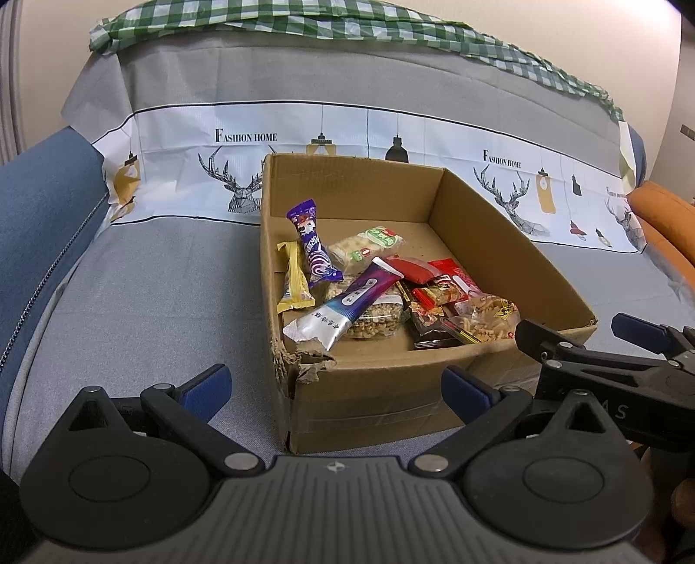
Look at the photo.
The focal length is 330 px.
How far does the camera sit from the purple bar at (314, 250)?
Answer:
0.351 meters
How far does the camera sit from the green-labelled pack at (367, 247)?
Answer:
0.392 meters
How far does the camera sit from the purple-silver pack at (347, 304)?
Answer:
0.292 meters
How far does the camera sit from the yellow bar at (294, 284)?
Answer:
0.331 meters
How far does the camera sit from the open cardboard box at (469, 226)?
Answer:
0.425 meters
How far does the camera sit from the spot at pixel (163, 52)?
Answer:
0.434 meters
